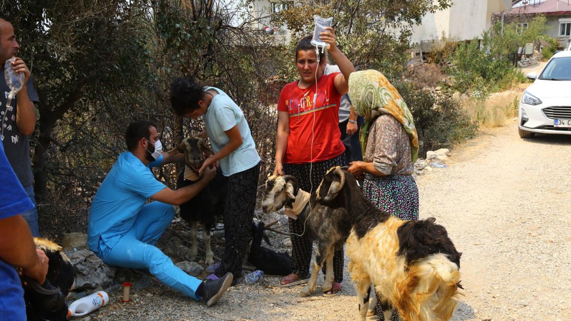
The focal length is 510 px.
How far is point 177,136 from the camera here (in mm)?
6449

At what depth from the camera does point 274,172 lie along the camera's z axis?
15.9 ft

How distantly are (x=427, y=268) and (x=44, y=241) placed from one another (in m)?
2.38

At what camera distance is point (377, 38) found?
11891mm

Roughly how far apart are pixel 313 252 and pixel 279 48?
3242 millimetres

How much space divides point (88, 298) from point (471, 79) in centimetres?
1814

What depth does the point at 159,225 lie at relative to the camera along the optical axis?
196 inches

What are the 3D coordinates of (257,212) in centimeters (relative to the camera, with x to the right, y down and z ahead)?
(-40, 73, 731)

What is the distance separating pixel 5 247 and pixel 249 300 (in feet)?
10.2

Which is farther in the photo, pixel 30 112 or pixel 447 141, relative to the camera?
pixel 447 141

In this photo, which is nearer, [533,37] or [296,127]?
[296,127]

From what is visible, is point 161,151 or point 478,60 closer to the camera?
point 161,151

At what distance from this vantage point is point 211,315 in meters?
4.36

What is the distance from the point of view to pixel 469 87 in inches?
743

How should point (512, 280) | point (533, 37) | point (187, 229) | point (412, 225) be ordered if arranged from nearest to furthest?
point (412, 225) < point (512, 280) < point (187, 229) < point (533, 37)

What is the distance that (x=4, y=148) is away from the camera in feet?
12.1

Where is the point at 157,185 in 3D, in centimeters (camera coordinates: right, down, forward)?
(-114, 22, 458)

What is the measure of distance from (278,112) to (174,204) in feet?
4.20

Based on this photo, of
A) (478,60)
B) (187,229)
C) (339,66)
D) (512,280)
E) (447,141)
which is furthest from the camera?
(478,60)

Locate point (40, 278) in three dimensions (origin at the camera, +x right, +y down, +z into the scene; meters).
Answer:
(-1.08, 0.52, 2.27)

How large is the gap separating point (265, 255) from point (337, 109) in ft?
5.83

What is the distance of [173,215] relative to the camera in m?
5.12

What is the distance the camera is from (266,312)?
15.0 feet
